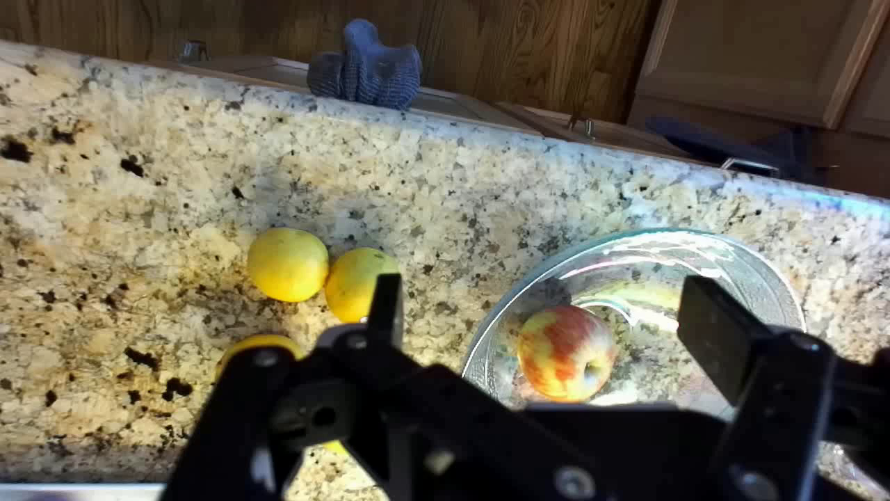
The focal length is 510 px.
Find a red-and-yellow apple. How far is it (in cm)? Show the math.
Position in the image: (566, 353)
Edges: (517, 353), (615, 353)
Apparent span = 615 − 517 = 98 px
Actual span ≈ 8.2 cm
Distance from the camera = focal length × actual span / apparent span = 510 × 8.2 / 98 = 42.7 cm
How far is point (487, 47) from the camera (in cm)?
165.8
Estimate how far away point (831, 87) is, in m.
1.095
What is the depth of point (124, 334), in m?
0.458
